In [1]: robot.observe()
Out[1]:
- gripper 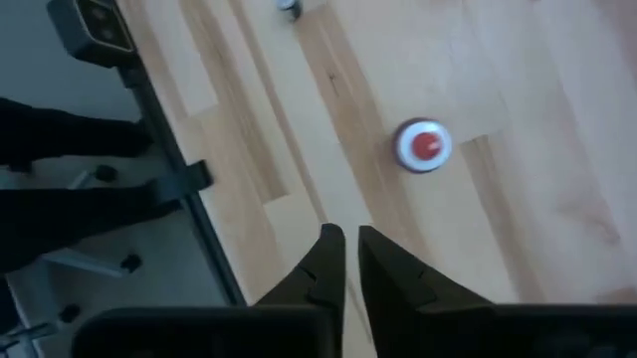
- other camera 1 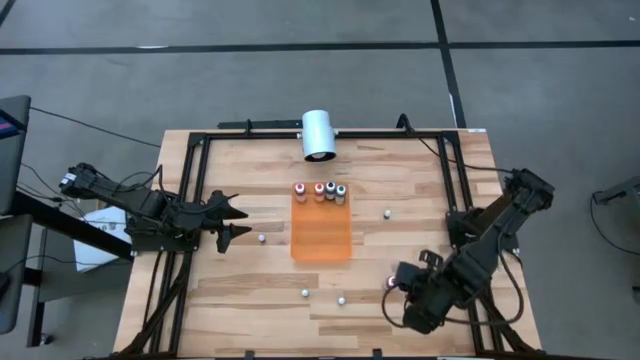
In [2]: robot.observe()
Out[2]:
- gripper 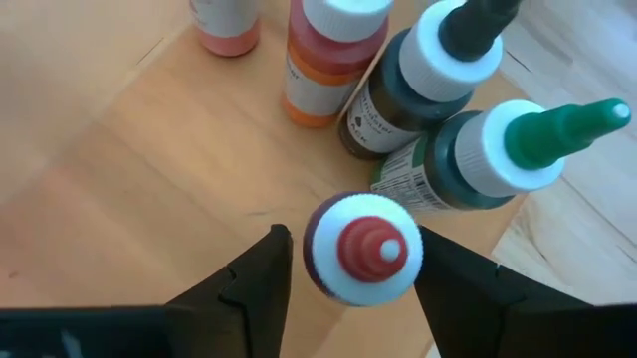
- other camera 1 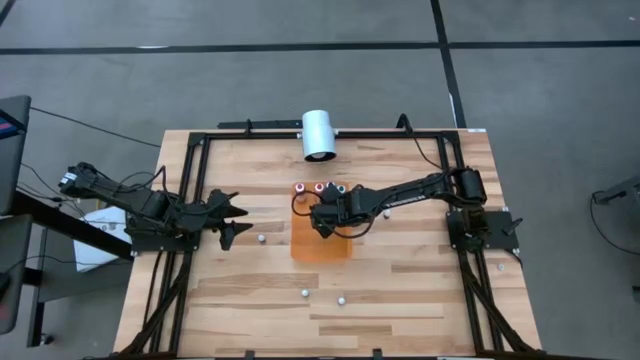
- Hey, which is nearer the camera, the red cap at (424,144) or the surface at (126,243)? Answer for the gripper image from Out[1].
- Looks like the red cap at (424,144).
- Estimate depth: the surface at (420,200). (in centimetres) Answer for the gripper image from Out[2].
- 12.6 centimetres or so.
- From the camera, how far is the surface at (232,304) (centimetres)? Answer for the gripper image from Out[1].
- About 31.4 centimetres.
